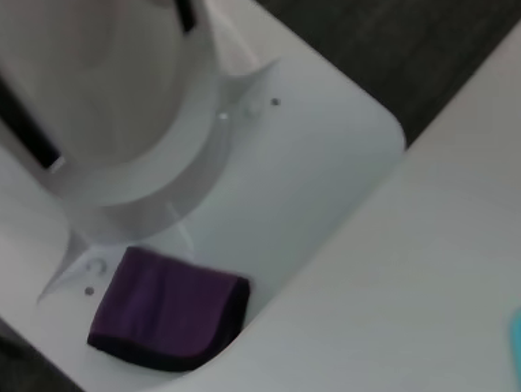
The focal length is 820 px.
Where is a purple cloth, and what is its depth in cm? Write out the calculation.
Location: (169, 314)
Opposite edges: (154, 367), (185, 263)
Span in pixels = sqrt((185 - 154)^2 + (367 - 263)^2) = 109 px
True span: about 10.0 cm
Depth = focal length * true span / span in pixels = 820 * 10.0 / 109 = 75.2 cm
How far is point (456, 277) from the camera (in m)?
0.268
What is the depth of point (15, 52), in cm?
51.2
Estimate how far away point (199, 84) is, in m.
0.713
